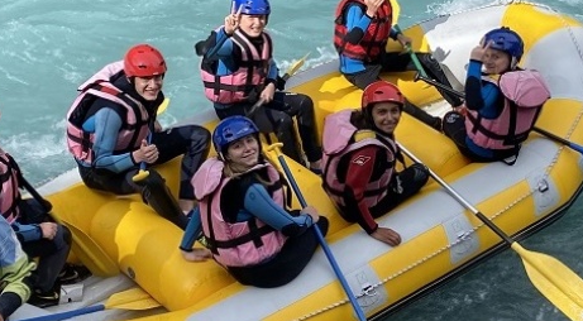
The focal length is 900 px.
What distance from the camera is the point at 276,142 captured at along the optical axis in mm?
5391

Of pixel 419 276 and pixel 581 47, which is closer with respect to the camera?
pixel 419 276

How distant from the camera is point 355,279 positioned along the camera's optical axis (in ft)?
15.0

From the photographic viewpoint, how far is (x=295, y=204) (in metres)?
4.93

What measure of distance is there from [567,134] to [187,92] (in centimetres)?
340

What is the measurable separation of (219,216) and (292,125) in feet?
4.60

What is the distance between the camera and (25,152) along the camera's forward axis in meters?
6.98

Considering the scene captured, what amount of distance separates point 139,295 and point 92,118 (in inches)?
37.1

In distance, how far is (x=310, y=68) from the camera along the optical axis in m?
6.13

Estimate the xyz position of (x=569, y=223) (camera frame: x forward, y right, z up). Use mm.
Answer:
(5771, 1791, -403)

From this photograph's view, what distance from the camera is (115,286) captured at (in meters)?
4.76

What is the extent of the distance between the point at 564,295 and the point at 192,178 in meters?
2.05

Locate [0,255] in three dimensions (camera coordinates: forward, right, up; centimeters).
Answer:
(359, -116, -38)

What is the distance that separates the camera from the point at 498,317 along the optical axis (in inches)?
199

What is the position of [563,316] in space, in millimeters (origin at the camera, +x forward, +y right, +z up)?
(5037, 1527, -877)

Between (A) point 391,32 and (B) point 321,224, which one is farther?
(A) point 391,32

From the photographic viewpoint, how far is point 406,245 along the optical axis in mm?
4742

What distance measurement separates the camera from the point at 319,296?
4.45m

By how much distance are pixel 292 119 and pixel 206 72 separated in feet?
1.96

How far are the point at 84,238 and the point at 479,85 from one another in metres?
2.35

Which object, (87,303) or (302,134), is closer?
(87,303)
